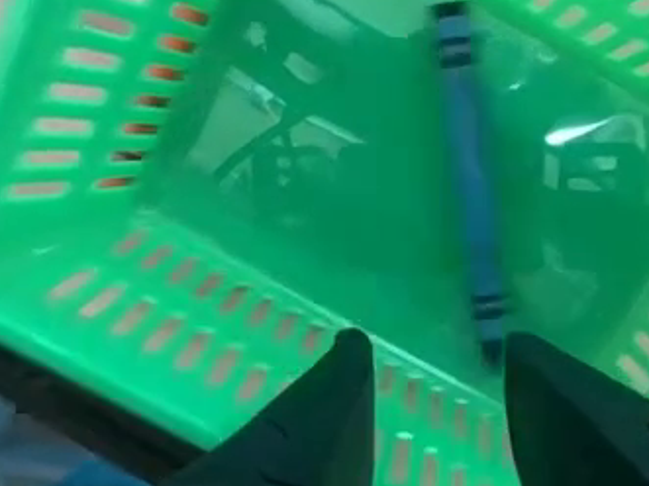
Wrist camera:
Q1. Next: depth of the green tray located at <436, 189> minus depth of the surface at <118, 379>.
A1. ~37 millimetres

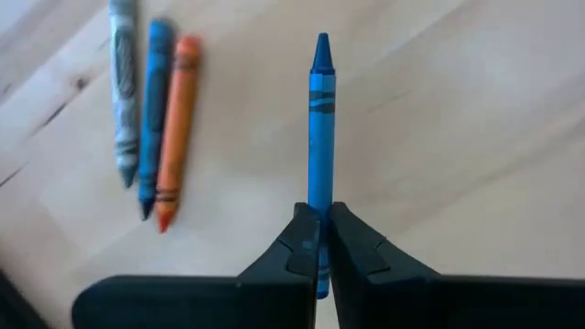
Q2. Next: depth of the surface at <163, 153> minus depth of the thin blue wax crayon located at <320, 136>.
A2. ~42 millimetres

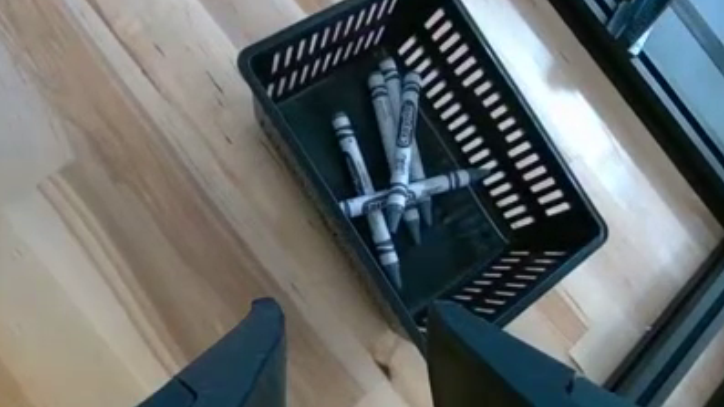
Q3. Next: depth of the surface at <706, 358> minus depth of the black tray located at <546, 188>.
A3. ~57 millimetres

